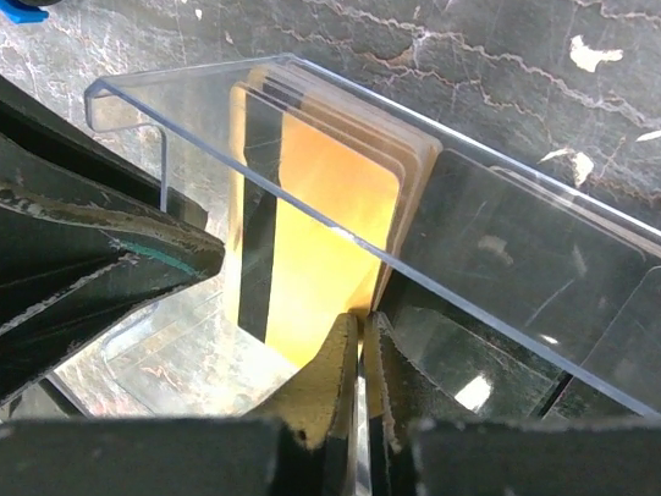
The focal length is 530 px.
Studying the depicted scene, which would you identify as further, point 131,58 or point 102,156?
point 131,58

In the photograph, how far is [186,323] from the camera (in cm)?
24.9

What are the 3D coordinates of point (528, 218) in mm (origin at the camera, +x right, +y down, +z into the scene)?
(50, -7, 129)

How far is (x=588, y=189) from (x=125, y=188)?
0.115 meters

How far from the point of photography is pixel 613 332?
0.390 ft

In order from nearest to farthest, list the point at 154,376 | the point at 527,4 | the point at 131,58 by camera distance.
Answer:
the point at 527,4 → the point at 131,58 → the point at 154,376

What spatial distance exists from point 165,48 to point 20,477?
0.583ft

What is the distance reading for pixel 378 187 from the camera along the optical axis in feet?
0.425

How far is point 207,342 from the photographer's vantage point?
0.245m

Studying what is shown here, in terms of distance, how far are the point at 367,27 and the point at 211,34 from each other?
0.188 feet

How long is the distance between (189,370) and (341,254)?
149 mm

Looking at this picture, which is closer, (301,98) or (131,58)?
(301,98)

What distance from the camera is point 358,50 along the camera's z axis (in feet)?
0.470

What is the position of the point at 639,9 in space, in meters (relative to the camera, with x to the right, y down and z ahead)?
(0.063, -0.048, 0.103)

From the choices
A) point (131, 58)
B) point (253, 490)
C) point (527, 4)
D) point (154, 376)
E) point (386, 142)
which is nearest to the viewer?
point (253, 490)

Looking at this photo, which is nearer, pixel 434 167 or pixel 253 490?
pixel 253 490

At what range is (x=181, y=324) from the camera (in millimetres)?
252

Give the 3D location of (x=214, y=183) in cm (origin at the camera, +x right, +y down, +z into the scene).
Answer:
(-4.2, -2.3, 19.8)

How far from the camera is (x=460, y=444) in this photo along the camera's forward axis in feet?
0.105

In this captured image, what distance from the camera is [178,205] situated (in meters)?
0.156

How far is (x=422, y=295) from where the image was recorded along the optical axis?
0.160 meters

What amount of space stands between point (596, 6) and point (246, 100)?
3.40 inches

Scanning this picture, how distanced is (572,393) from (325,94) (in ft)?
0.356
